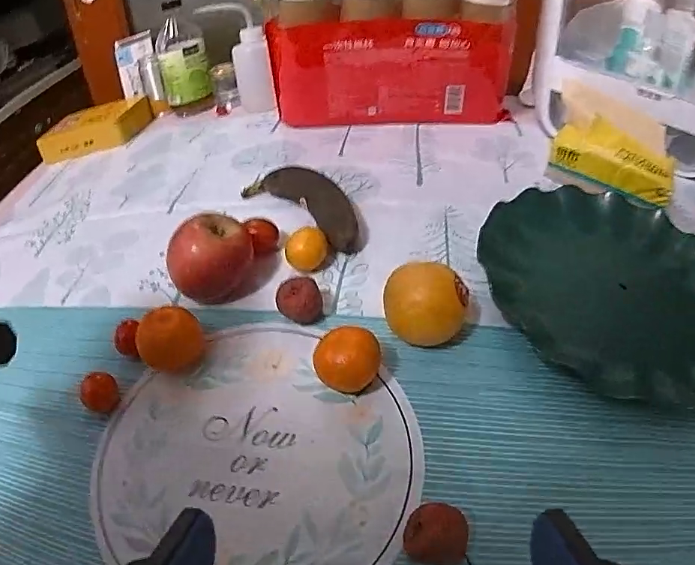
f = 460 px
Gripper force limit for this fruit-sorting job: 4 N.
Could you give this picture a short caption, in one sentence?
Assorted fruit is scattered across a table around a round mat printed with leaves and lettering.
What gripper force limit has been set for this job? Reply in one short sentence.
The gripper force limit is 4 N.
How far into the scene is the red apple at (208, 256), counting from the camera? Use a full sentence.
The red apple at (208, 256) is at a depth of 11.9 inches.
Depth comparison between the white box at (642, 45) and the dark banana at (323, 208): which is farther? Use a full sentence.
Of the white box at (642, 45) and the dark banana at (323, 208), the more distant from the viewpoint is the white box.
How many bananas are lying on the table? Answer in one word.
One
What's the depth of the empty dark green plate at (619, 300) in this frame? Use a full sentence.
The camera sees the empty dark green plate at (619, 300) at a depth of 11.9 inches.
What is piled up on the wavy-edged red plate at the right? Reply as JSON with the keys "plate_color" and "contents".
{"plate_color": "dark green", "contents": "nothing, it is empty"}
